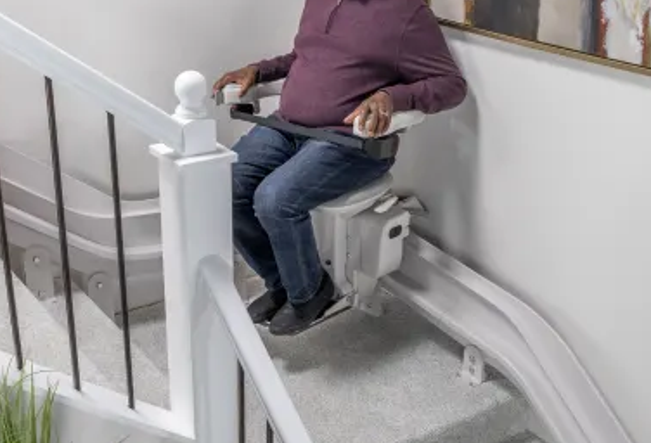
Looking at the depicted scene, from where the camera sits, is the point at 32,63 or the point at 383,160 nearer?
the point at 32,63

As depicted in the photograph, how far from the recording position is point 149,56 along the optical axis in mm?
2783

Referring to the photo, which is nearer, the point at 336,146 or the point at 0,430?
the point at 0,430

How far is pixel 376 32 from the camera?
244 centimetres

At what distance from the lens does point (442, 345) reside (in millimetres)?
2803

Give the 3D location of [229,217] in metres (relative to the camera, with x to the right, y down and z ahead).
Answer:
(-0.19, -0.01, 1.89)

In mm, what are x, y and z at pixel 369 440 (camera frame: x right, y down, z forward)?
(108, 542, 2371)

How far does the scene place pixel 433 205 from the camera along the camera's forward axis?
2.84 meters

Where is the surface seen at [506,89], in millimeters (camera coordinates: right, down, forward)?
(464, -340, 2493)

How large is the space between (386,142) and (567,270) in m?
0.56

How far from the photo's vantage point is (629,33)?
2116mm

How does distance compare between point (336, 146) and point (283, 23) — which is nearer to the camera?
point (336, 146)

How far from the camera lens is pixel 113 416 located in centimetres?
185

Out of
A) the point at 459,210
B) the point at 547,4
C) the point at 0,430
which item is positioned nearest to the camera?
the point at 0,430

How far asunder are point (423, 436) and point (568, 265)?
562 mm

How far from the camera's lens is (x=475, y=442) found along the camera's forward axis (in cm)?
255

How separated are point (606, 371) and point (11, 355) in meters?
1.41

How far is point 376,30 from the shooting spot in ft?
8.01

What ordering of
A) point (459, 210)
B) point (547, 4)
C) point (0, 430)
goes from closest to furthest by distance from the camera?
point (0, 430) → point (547, 4) → point (459, 210)

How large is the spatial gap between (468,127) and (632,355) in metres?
0.75

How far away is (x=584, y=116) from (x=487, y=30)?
1.20 feet

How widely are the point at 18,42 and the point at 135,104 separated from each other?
24 cm

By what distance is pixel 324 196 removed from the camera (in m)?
2.43
